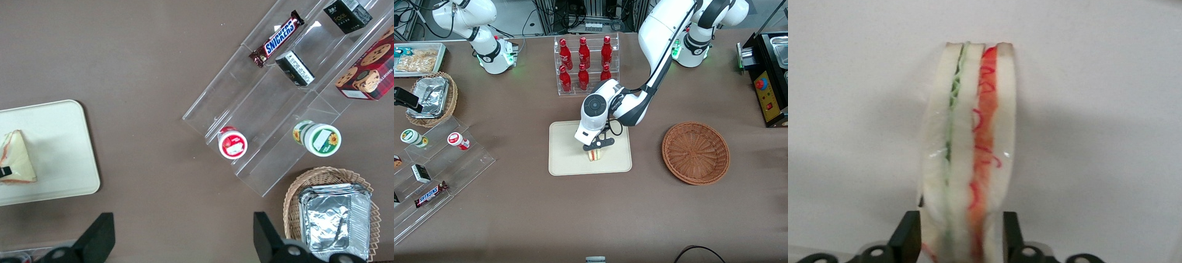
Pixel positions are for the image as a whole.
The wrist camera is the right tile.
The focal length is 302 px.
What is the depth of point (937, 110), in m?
0.171
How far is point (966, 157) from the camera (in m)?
0.158
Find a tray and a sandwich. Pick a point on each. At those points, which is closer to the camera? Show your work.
Tray: pixel (1123, 78), depth ≈ 21.6 cm
Sandwich: pixel (969, 164), depth ≈ 15.7 cm
Comparison: 15.7 < 21.6
Closer to the camera: sandwich
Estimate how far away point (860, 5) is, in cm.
19.8
